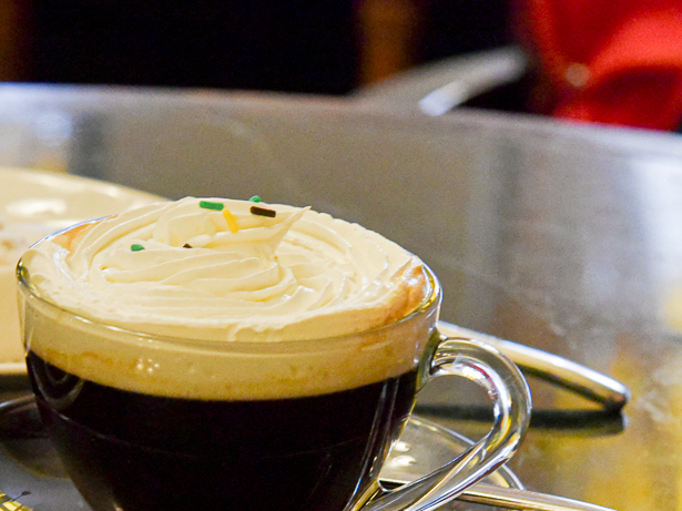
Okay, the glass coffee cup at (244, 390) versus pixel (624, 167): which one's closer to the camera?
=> the glass coffee cup at (244, 390)
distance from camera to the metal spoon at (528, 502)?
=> approx. 0.554m
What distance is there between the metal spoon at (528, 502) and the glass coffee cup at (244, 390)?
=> approx. 0.081m
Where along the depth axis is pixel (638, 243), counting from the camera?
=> approx. 0.801m
